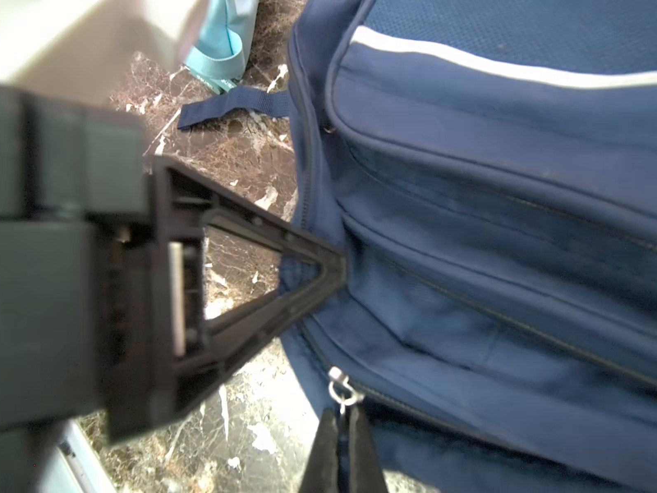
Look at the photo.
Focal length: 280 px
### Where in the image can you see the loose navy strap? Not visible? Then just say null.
(230, 107)

